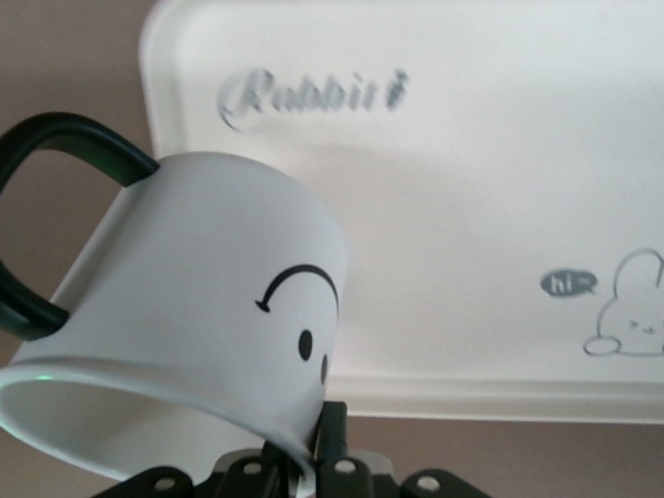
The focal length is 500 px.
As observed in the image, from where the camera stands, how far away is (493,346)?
0.271 m

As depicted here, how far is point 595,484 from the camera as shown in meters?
0.302

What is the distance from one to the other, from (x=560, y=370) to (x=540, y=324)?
33mm

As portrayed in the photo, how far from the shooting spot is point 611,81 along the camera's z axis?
0.702 ft

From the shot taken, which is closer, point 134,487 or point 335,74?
point 134,487

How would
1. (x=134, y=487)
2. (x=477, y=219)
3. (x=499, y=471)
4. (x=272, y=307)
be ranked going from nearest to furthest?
(x=134, y=487)
(x=272, y=307)
(x=477, y=219)
(x=499, y=471)

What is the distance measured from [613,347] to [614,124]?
120 millimetres

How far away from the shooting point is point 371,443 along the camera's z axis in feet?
1.001

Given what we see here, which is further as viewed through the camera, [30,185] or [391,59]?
[30,185]

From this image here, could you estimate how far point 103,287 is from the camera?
0.123 m

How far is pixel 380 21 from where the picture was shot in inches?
8.42

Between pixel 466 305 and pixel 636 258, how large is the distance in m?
0.086

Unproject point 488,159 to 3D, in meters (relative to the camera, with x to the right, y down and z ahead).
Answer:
(0.073, -0.042, 0.232)

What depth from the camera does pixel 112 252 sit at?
0.431 ft

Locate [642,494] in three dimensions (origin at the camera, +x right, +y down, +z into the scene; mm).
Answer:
(193, 153, 301)

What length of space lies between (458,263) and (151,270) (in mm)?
168

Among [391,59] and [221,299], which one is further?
[391,59]

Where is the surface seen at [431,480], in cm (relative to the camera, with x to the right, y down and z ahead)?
(2.2, 5.1, 10.9)

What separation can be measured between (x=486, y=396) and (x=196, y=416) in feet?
0.579

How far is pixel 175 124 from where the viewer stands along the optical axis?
0.235m

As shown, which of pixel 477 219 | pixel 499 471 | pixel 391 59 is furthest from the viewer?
pixel 499 471

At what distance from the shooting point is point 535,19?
0.208m

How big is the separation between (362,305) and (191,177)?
14.2 cm
